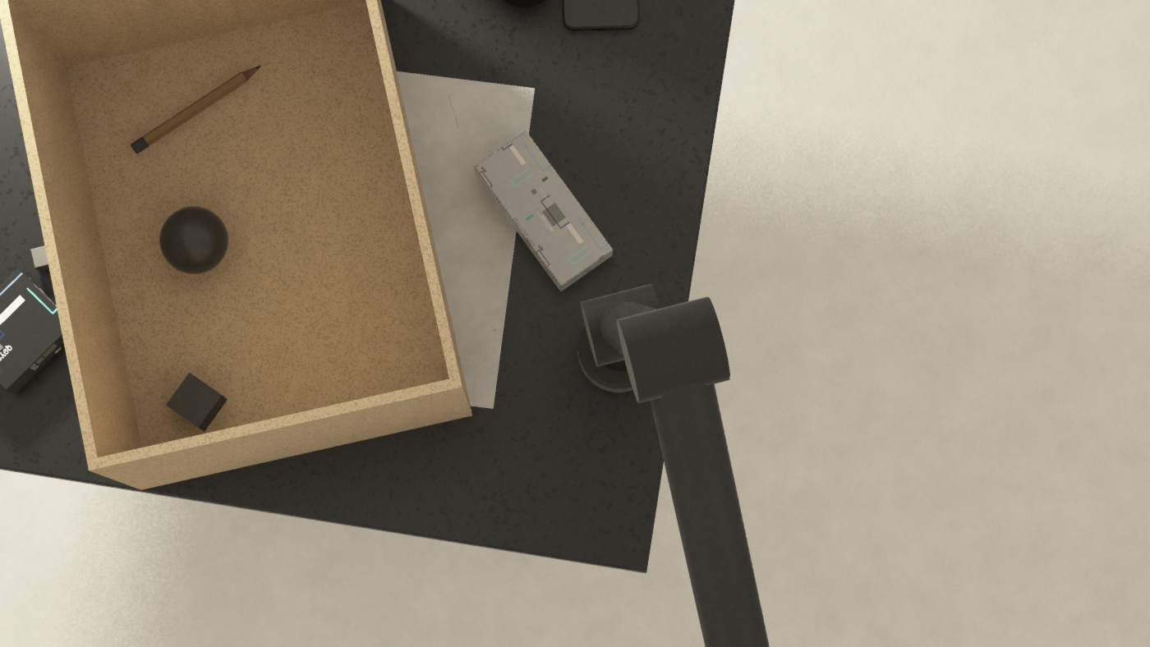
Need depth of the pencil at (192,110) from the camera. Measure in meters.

1.98

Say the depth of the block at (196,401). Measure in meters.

1.92

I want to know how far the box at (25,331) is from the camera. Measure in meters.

1.93

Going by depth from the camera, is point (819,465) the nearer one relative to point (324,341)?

No

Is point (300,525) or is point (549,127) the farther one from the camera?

point (300,525)

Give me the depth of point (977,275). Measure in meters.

2.76

